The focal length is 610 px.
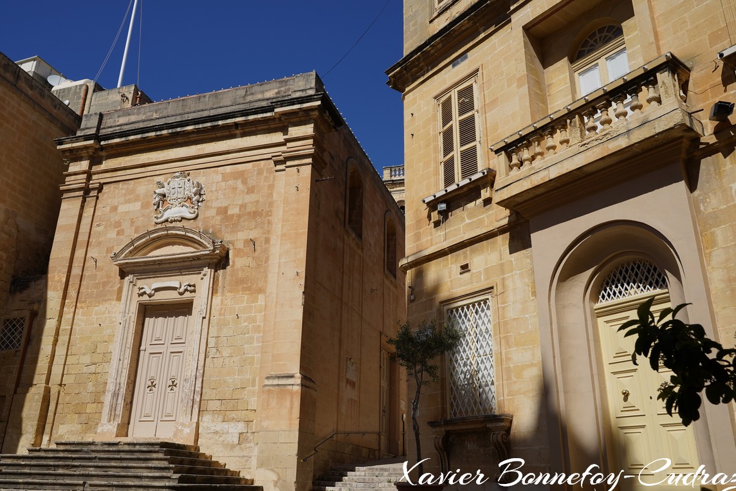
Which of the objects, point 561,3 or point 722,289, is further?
point 561,3

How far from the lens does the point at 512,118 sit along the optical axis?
945cm

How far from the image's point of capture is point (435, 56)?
37.3 feet

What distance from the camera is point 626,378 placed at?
7.41m

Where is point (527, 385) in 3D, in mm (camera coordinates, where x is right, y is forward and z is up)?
(2114, 8056, -1855)

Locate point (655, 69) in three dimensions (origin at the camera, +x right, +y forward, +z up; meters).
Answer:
(3.29, 6.98, 2.01)

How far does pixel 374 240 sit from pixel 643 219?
11.2 m

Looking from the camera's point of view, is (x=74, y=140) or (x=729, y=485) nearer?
(x=729, y=485)

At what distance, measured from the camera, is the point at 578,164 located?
751cm

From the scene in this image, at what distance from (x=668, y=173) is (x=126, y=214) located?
11688 millimetres

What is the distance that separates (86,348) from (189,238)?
3227 millimetres

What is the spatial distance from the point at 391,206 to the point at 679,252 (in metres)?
13.9

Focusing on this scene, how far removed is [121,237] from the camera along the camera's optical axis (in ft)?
46.1

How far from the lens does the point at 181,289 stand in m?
12.9

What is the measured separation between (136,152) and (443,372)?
31.9ft

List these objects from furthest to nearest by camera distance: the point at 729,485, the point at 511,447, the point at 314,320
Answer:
the point at 314,320
the point at 511,447
the point at 729,485

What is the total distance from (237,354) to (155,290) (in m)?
2.57

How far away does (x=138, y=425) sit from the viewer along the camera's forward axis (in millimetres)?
12400

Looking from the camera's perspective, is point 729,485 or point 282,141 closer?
point 729,485

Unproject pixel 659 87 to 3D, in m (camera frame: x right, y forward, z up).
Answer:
(3.32, 6.93, 1.80)

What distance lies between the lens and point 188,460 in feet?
35.6

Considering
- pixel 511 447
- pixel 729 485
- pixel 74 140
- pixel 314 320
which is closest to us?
pixel 729 485

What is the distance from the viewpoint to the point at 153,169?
569 inches
